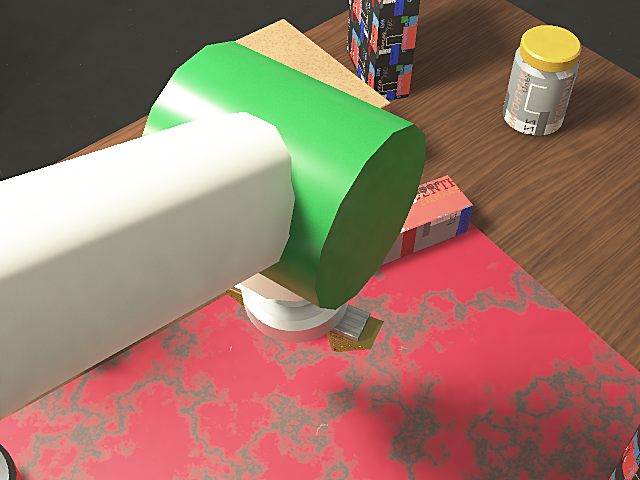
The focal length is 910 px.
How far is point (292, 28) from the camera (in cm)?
87.2
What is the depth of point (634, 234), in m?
0.82
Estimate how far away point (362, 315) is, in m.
0.59
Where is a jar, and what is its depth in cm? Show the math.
Position in the image: (542, 80)
Endpoints: (525, 133), (556, 27)
Span in pixels = sqrt((556 - 525)^2 + (133 - 27)^2) = 110 px
Physical span ≈ 10.4 cm
Depth = focal length * physical span / span in pixels = 910 * 10.4 / 110 = 86.0 cm
